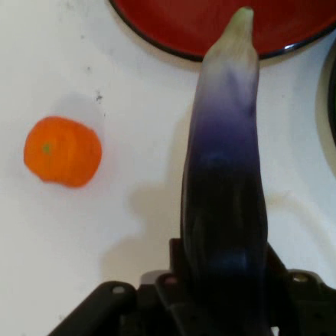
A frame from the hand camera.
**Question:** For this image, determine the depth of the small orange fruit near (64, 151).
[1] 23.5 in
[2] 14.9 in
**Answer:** [2] 14.9 in

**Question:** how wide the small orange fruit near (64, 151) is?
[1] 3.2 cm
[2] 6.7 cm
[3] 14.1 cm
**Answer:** [2] 6.7 cm

